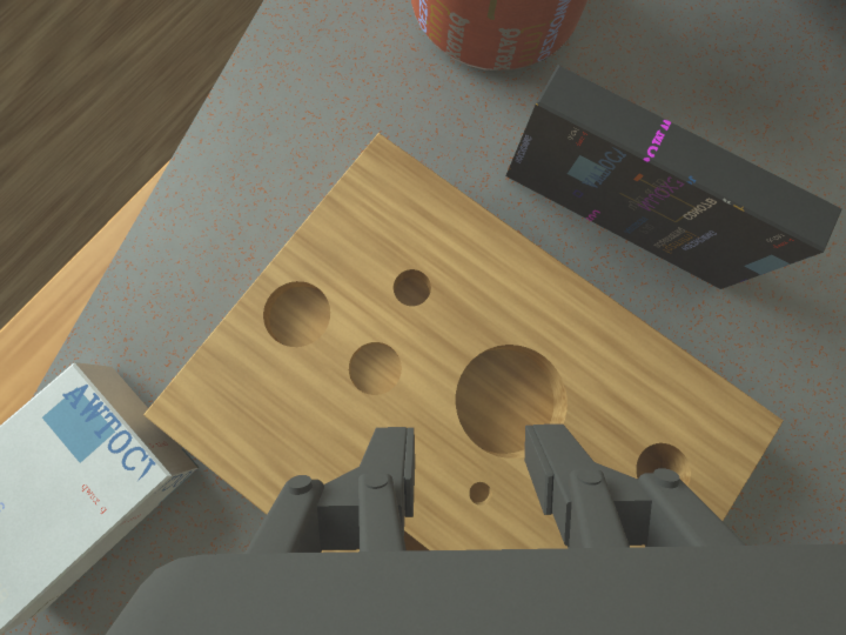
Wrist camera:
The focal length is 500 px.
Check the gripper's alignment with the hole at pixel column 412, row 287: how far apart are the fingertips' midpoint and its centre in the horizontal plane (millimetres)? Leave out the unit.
51
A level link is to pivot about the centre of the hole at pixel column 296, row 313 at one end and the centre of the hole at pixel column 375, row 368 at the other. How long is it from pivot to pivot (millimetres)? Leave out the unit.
32
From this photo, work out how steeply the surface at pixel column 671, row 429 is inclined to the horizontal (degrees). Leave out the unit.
0
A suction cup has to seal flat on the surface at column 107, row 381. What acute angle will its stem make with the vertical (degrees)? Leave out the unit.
90
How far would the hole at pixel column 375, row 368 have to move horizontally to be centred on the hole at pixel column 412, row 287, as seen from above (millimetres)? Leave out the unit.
30
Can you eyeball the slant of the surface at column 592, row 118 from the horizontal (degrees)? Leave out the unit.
0
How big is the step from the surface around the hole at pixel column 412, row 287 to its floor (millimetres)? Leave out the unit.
11
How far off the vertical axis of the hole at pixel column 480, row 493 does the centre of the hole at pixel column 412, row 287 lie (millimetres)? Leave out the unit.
71
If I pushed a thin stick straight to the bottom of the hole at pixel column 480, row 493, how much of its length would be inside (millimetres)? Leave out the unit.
5
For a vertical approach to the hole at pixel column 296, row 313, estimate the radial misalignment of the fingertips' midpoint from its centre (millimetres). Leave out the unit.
67
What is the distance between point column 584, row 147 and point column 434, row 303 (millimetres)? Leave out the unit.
70
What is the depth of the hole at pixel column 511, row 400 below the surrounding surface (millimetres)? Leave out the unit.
16
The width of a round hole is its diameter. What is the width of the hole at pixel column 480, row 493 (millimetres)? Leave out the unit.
7
